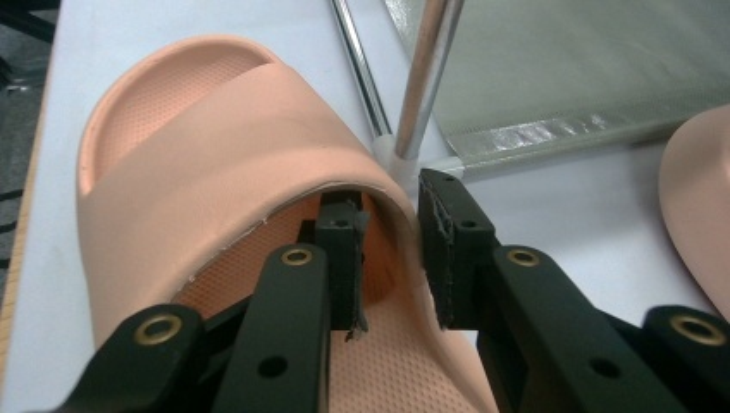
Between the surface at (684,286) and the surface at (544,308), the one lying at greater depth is the surface at (684,286).
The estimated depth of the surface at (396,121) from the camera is 19 cm.
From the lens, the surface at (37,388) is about 13 cm away.
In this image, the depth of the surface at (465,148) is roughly 18 cm.
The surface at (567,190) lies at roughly 18 cm from the camera.
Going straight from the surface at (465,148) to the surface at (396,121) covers 4 cm.
